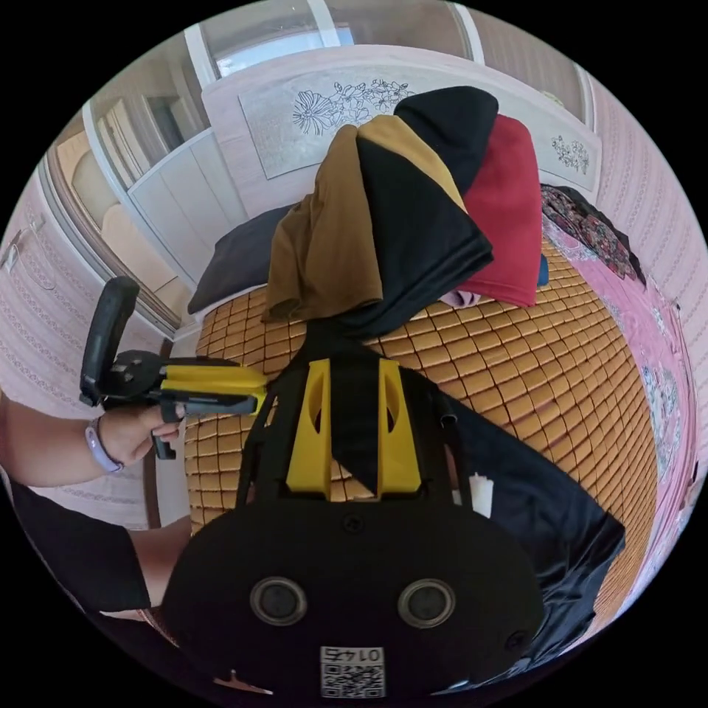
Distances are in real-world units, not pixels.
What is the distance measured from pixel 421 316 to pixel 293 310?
0.18 metres

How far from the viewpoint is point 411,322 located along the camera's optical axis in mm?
262

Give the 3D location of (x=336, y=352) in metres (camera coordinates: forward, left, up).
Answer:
(0.252, 0.019, 0.008)

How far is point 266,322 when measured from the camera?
31.7 cm

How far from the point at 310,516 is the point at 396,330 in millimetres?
238

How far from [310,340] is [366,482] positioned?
0.18 m

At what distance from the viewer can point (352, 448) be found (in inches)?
7.84

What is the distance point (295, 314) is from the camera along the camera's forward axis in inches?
11.39

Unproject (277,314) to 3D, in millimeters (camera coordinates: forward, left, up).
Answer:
(297, 113, 68)

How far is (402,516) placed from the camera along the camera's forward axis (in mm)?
44

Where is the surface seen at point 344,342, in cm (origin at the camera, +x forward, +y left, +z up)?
(25.6, 1.0, 2.1)

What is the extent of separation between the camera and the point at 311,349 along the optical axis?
0.870 feet

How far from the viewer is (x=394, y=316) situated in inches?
9.74

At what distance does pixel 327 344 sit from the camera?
0.855 feet

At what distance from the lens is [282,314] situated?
0.968 feet

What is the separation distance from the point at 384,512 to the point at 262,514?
3.3cm
